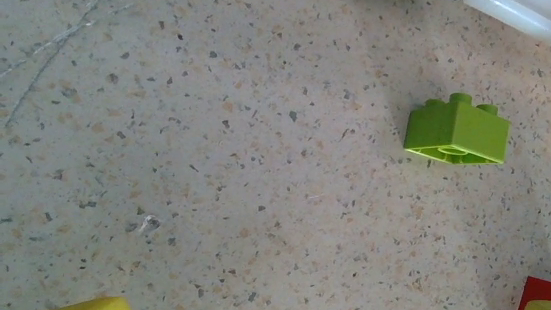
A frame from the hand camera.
Which sits further from the lens, the light green lego @ (454,132) or the red lego @ (538,289)?

red lego

How wide must the gripper open to fit around the light green lego @ (454,132), in centimetres? Number only.

4.3

Judging from the image, how far is the light green lego @ (454,132) from the red lego @ (538,289), in centimetres? Number only.

11.8

